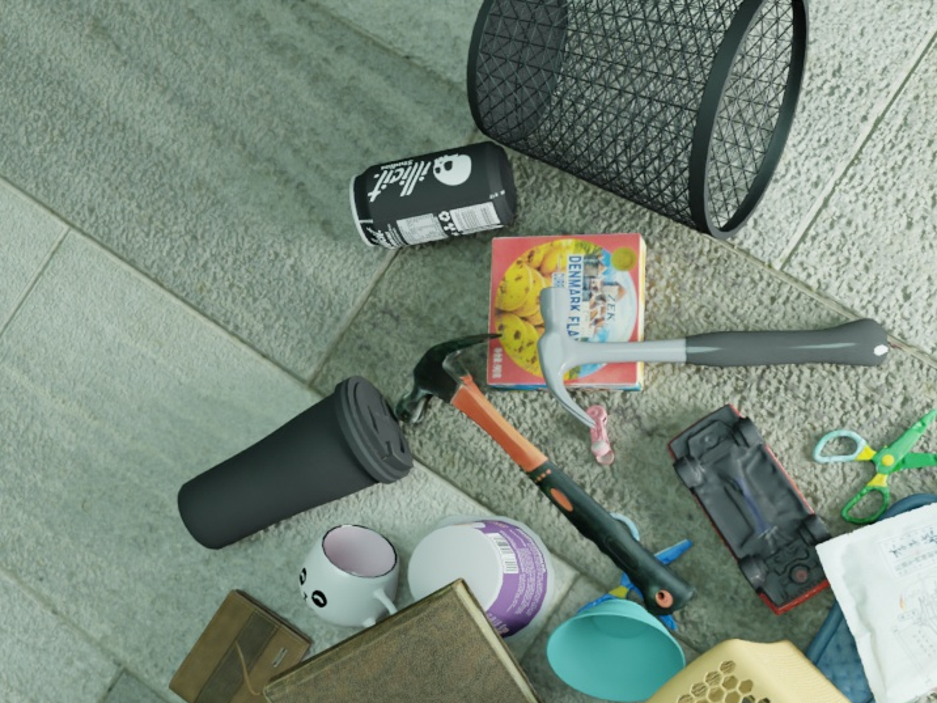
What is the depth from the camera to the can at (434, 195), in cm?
114.8
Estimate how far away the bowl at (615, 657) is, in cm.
106.0
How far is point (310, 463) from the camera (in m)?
1.085
